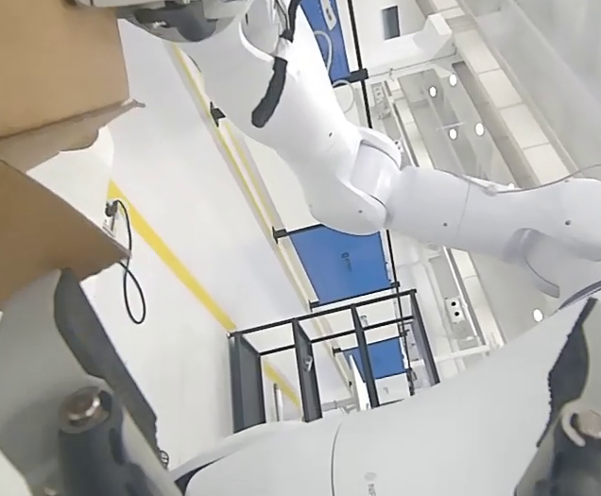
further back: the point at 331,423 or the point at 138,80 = point at 138,80
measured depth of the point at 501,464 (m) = 0.36
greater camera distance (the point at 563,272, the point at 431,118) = point at 431,118
